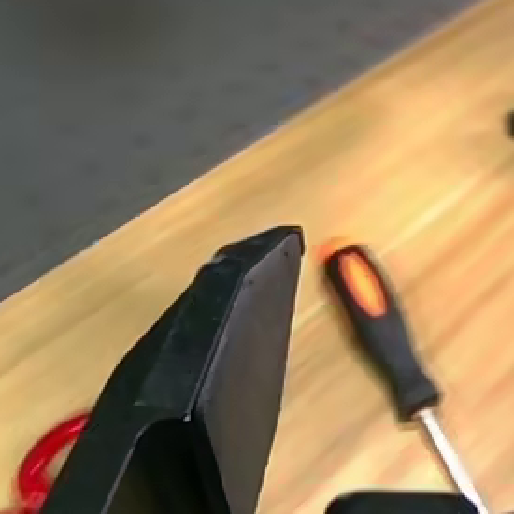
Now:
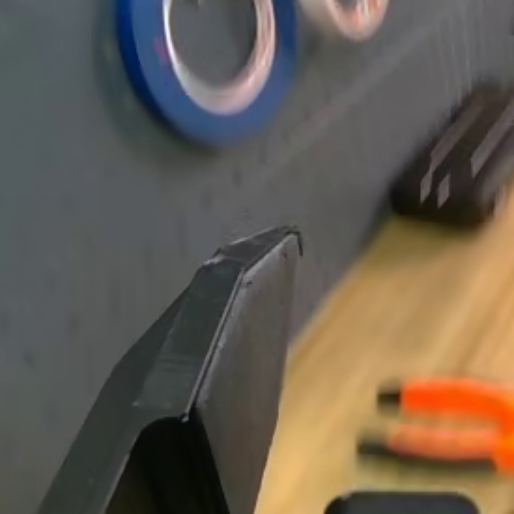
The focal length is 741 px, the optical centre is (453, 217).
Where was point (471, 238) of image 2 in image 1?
out of view
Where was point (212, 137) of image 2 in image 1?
out of view
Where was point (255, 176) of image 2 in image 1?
out of view
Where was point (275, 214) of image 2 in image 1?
out of view
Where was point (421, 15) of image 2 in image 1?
out of view
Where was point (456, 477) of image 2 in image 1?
out of view
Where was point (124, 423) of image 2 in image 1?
on the gripper
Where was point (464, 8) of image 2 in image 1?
out of view
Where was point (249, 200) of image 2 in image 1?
out of view
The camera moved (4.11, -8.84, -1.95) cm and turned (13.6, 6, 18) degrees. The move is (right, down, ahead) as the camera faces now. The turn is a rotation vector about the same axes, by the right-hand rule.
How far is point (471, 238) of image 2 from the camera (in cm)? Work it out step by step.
Match in image 1: out of view, so can't triangulate
Estimated depth ≈ 56.4 cm
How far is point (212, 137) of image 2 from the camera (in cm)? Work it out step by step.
Match in image 1: out of view, so can't triangulate
Estimated depth ≈ 37.6 cm
